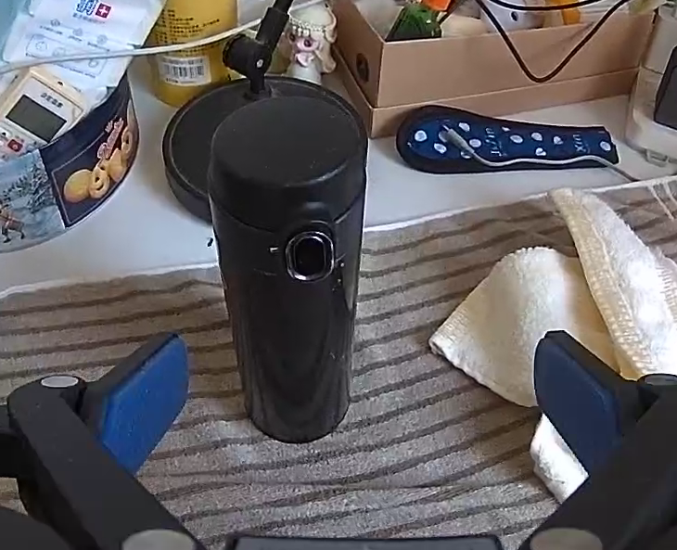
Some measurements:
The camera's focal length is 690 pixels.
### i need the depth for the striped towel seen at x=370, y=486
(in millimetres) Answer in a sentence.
It's roughly 392 millimetres from the lens.

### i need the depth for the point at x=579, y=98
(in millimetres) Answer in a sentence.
It's roughly 616 millimetres from the lens.

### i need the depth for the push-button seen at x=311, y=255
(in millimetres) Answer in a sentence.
It's roughly 270 millimetres from the lens.

